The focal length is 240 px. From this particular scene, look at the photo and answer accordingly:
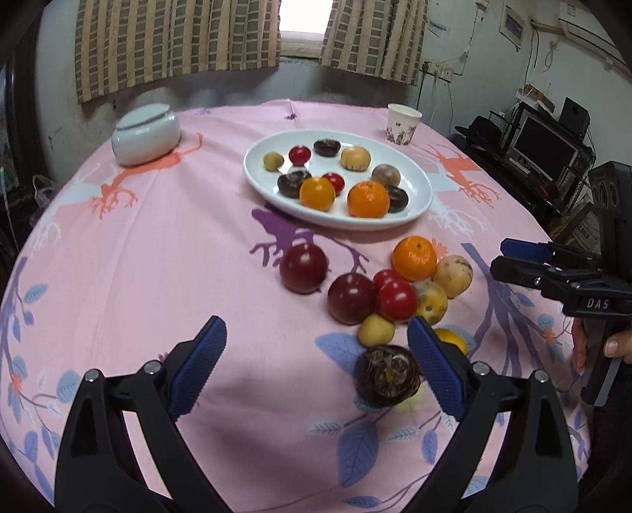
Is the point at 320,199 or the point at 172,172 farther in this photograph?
the point at 172,172

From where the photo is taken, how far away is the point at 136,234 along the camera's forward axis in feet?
0.702

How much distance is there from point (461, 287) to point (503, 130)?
1543 mm

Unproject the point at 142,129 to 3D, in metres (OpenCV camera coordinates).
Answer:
(-0.280, -0.196, 0.281)

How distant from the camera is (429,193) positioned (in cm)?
28.2

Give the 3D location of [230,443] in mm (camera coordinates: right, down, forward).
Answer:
(-55, 124, 112)

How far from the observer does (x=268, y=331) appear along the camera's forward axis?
175 millimetres

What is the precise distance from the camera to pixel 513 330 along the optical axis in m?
0.189

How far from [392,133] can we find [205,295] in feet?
1.455

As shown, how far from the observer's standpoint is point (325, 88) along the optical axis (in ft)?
3.003

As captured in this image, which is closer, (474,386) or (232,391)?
(474,386)

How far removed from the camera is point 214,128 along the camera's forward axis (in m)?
0.404

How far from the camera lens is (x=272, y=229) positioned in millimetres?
239

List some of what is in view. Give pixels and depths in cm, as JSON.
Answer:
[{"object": "pink tablecloth", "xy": [158, 257], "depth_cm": 20.1}, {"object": "small red tomato", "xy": [299, 155], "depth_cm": 32.9}]

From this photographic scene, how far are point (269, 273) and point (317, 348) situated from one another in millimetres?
78

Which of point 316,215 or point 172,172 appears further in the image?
point 172,172

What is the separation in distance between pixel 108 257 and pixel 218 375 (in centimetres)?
17.6

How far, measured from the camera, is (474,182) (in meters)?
0.385
